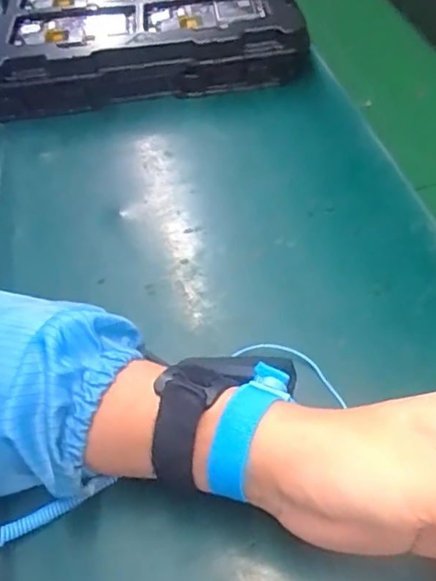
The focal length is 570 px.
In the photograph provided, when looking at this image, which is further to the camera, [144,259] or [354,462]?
[144,259]

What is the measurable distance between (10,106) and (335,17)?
0.426 meters

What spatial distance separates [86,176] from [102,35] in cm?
17.2

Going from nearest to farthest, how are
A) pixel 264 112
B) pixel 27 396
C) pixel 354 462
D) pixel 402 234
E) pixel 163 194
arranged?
pixel 354 462 → pixel 27 396 → pixel 402 234 → pixel 163 194 → pixel 264 112

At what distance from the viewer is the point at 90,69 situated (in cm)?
56.9

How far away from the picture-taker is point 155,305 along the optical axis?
0.433 m

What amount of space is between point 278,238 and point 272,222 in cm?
1.7

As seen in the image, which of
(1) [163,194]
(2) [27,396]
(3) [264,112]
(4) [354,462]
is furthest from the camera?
(3) [264,112]

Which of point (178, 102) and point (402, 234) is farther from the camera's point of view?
point (178, 102)

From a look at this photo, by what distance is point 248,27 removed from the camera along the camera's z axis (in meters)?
0.570

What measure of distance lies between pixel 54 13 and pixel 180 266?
0.367m

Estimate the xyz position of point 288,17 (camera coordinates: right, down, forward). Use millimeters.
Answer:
(72, -279, 574)

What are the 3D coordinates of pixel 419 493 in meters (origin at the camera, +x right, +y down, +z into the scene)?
(0.080, 0.080, 0.227)

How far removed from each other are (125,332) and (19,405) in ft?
0.236

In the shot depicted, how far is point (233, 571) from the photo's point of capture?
31.5 cm

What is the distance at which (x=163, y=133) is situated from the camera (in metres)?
0.572

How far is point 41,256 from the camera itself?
476 millimetres

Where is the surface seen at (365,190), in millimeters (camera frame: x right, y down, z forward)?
(126, -85, 480)

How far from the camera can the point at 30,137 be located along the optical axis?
58.8 cm

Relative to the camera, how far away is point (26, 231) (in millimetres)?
500

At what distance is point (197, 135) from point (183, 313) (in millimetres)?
219

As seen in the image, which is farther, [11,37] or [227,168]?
[11,37]

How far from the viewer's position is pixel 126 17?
614 mm
